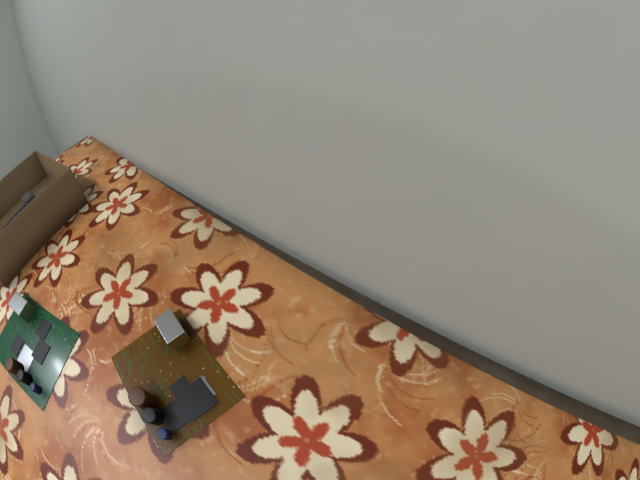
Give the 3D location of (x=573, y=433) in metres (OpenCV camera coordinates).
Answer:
(0.252, 0.193, 0.160)

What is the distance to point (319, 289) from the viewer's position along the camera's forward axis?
0.280 metres

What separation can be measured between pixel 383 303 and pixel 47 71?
1.177m

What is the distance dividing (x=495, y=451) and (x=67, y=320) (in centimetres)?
44.8

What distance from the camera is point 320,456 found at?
0.176 metres

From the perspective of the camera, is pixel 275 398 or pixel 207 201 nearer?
pixel 275 398

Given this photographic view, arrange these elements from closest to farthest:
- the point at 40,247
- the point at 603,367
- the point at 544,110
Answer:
the point at 544,110 → the point at 603,367 → the point at 40,247

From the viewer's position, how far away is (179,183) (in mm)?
374

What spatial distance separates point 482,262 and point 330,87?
155 mm

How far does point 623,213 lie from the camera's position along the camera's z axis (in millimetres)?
96

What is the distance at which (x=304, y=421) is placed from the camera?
19.5 centimetres

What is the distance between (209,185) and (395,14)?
0.279m

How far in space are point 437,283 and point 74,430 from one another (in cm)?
35.6

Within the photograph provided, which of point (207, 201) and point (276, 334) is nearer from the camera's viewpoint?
point (276, 334)

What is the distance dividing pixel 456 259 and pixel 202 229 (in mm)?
277

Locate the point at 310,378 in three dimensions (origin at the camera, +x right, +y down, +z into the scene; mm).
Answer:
(-8, 114, 220)

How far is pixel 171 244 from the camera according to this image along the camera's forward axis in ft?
1.021

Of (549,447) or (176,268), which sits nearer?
(549,447)

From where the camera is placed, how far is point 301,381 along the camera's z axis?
0.218m

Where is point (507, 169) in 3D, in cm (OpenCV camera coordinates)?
(10.3, -3.9, 13.3)

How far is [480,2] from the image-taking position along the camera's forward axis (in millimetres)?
86

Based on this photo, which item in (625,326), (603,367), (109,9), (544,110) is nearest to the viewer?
(544,110)

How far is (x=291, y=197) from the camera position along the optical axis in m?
0.255
